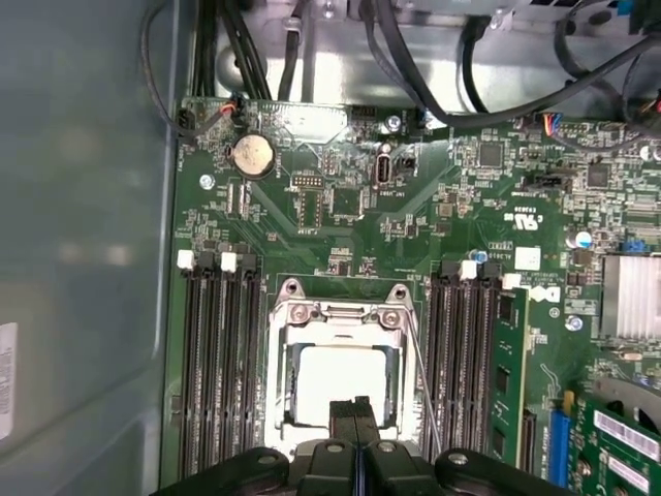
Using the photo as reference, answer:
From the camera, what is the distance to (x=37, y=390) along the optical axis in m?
0.118

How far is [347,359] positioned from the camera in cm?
20.3

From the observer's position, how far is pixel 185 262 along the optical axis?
0.192 metres

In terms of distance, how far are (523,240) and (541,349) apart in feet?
0.191

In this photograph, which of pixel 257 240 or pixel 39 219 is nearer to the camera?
pixel 39 219

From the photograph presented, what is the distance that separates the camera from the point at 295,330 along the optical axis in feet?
0.669

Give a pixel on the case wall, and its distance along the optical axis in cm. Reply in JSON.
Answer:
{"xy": [82, 259], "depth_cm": 13.7}

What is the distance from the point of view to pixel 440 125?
21.3 cm

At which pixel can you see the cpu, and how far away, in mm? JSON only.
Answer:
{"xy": [341, 374], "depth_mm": 203}

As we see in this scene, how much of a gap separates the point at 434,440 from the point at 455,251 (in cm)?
9.8

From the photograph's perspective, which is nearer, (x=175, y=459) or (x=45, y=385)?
(x=45, y=385)

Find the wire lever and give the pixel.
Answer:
[423,382]

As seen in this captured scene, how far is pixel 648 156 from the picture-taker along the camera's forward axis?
215 mm

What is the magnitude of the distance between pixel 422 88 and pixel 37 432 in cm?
18.4

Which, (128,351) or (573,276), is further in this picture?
(573,276)

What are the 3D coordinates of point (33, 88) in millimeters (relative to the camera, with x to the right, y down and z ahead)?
(-80, -45, 110)

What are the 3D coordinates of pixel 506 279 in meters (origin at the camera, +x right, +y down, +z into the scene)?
(0.084, 0.013, 0.194)

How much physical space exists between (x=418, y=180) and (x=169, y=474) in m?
0.198

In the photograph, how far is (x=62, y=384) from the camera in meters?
0.130

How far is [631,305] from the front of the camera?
0.670ft
